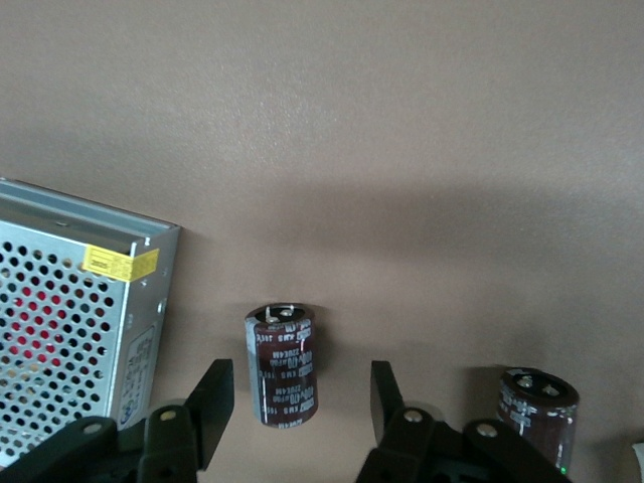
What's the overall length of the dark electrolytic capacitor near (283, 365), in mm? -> 52 mm
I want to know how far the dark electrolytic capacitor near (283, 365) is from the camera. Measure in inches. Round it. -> 6 in
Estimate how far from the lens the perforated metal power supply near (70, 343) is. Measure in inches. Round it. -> 6 in
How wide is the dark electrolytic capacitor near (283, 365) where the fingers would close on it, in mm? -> 27 mm
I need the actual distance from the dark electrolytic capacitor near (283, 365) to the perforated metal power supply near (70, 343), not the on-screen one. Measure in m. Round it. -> 0.09 m
